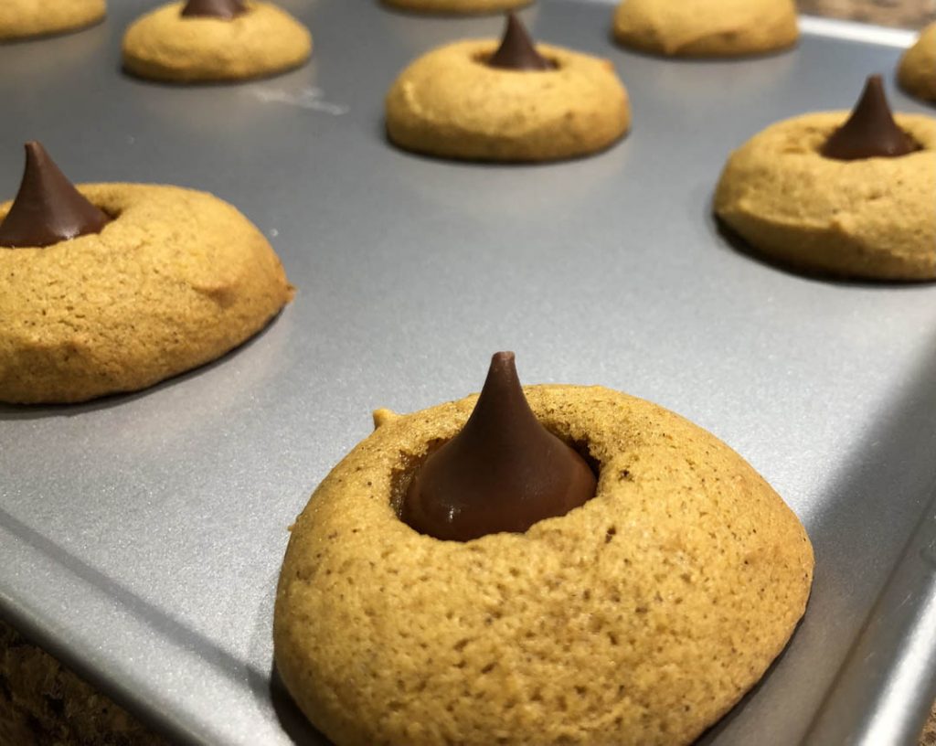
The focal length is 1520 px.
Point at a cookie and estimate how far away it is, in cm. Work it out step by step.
Location: (543, 590)
Endpoints: (273, 627), (813, 559)
Span in pixels = sqrt((813 - 273)^2 + (627 - 559)^2) = 544 px
Actual span: about 5.9 cm
Distance = focal length * actual span / span in pixels = 1520 * 5.9 / 544 = 16.5 cm
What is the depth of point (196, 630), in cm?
18.5
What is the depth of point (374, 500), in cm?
17.6
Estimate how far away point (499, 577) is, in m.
0.163
